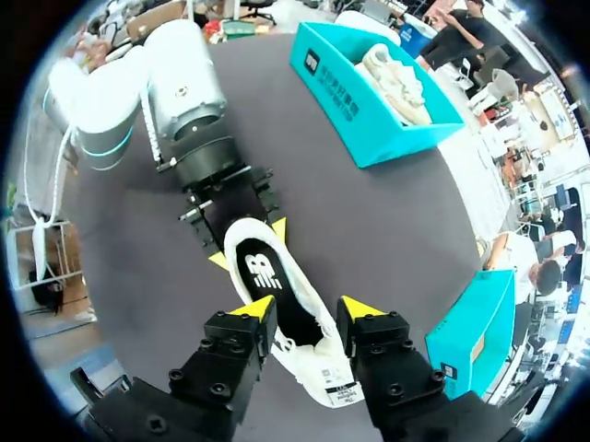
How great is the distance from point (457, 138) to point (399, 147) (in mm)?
497

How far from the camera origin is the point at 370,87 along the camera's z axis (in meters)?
0.236

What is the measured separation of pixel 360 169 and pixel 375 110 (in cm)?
13.1

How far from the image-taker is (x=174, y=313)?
239 millimetres

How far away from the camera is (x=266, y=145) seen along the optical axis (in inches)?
12.85

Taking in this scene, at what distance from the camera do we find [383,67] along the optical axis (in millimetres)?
343

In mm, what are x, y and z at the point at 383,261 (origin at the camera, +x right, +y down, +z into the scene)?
(140, 67, 341)

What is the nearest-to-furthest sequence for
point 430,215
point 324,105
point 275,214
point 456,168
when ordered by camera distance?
point 275,214, point 324,105, point 430,215, point 456,168

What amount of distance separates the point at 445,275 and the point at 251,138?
1.733 feet

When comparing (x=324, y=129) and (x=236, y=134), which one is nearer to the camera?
(x=236, y=134)

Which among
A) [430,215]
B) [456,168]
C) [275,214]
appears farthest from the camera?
[456,168]

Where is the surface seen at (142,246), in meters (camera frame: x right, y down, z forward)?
(-0.284, 0.034, 0.242)

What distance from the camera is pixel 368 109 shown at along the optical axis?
0.265 m

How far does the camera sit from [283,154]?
331 millimetres

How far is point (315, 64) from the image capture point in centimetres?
30.7

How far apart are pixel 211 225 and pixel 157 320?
0.201 meters

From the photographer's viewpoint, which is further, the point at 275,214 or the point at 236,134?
the point at 236,134

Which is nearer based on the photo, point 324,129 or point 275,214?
point 275,214

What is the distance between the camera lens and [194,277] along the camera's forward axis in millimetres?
260

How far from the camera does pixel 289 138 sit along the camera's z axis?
34.0cm

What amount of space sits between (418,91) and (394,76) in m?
0.072

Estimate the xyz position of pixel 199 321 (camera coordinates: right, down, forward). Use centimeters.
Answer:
(-17.3, 15.3, 24.8)

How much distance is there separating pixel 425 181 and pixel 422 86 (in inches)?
11.03
